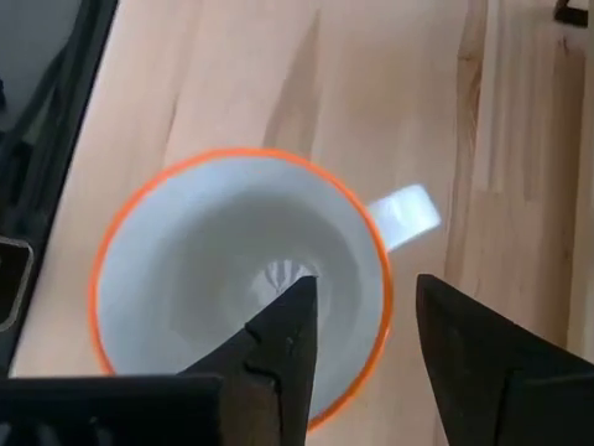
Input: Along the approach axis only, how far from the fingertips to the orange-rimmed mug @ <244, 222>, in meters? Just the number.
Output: 0.033
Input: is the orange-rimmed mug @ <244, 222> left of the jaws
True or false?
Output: True
